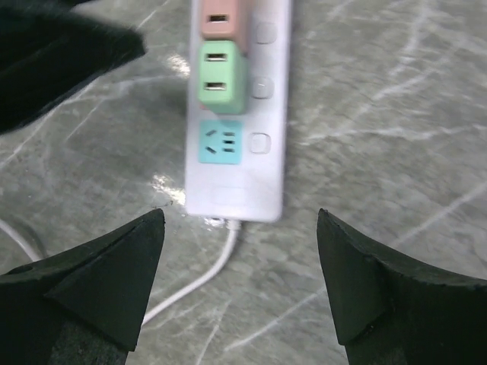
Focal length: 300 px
How far away from the viewer does the teal socket at pixel (221,143) sit, in cm? A rough figure will do. Don't use digits.
twenty-four centimetres

Edge to edge, how wide is the teal socket at pixel (221,143), in cm? A rough figure will do. Don't use digits.
three centimetres

Let me know the depth of the strip at pixel (236,194). In cm, please. A rough figure will do. Don't use digits.
twenty-four centimetres

